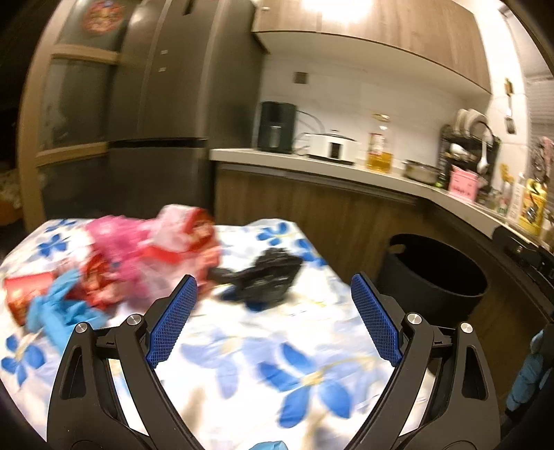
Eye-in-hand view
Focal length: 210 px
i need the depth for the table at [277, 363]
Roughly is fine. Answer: 18 cm
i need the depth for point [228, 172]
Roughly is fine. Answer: 92 cm
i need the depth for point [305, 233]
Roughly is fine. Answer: 92 cm
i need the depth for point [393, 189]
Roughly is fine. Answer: 76 cm
